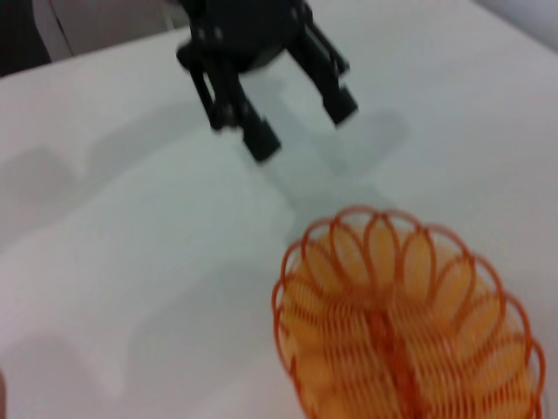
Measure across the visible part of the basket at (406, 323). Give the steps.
True span: about 14.3 cm
Edges: (273, 312), (525, 312)
Span in pixels = 525 - 273 = 252 px
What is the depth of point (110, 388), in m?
0.355
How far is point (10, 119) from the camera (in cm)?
59.8
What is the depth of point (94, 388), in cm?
35.5
